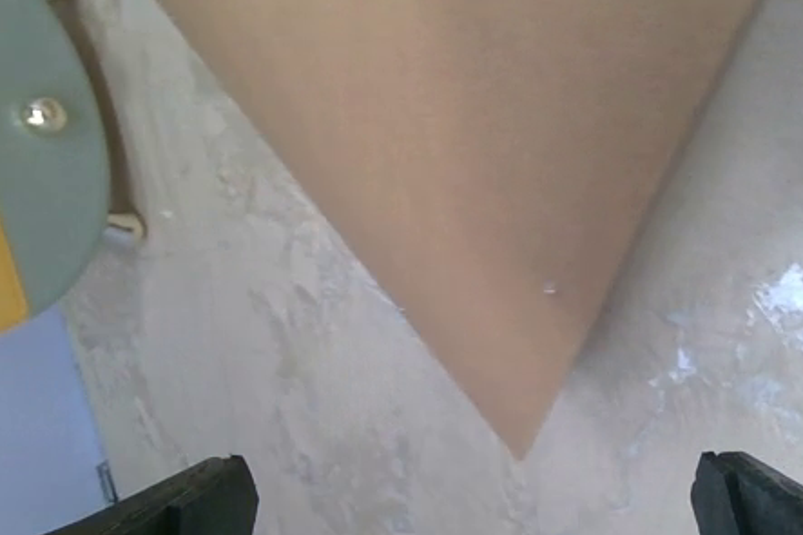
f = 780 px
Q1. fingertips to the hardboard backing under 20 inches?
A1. Yes.

